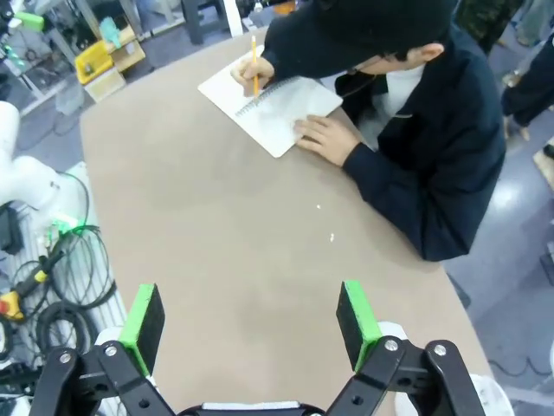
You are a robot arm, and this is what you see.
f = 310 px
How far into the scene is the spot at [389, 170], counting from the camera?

Approximately 55.9 cm.

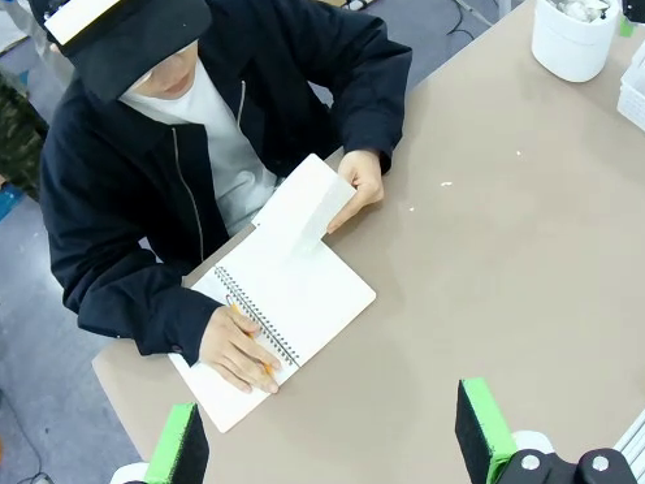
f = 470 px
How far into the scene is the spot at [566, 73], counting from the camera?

Approximately 68.6 cm.

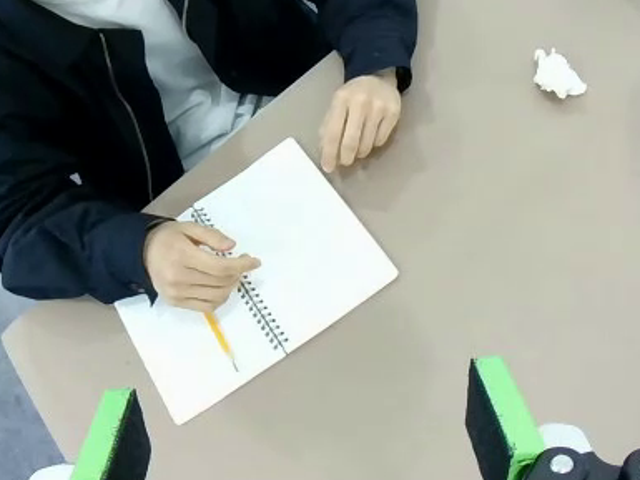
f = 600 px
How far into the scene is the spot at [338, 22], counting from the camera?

Approximately 69.7 cm.

